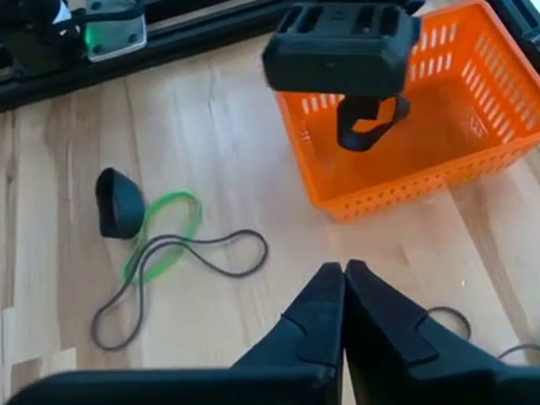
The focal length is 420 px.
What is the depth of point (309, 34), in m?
0.155
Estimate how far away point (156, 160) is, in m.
0.325
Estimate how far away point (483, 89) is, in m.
0.295
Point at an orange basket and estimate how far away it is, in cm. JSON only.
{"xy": [487, 111], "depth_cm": 29.5}
